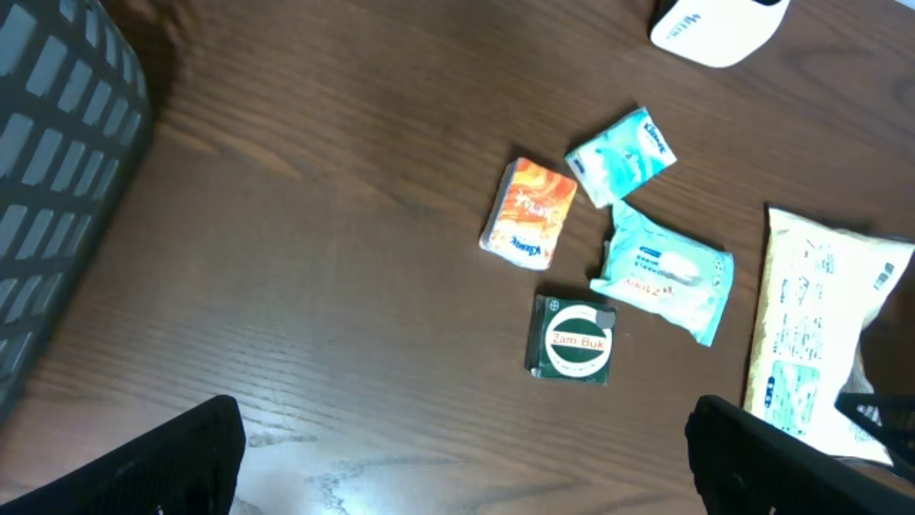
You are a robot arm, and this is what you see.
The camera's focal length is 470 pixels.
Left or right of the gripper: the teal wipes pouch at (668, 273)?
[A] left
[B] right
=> [B] right
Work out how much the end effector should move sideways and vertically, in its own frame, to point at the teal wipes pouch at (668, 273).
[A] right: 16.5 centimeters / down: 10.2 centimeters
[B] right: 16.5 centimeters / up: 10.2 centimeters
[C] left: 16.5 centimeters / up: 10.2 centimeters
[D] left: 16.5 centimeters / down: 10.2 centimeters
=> [A] right: 16.5 centimeters / down: 10.2 centimeters
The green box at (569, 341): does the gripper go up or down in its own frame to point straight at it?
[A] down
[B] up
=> [A] down
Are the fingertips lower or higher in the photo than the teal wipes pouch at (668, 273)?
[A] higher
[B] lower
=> [B] lower
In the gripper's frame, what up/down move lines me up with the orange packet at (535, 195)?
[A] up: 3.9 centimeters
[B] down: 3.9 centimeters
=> [B] down: 3.9 centimeters
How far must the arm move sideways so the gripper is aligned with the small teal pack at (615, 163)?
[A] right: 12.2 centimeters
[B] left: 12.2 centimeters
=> [A] right: 12.2 centimeters
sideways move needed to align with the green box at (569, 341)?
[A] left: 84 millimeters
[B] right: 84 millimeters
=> [B] right: 84 millimeters
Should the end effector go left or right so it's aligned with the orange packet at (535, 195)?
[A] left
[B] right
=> [B] right
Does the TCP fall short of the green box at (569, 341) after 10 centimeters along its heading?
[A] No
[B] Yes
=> [B] Yes
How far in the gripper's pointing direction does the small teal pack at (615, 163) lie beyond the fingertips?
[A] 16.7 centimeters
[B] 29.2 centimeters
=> [B] 29.2 centimeters
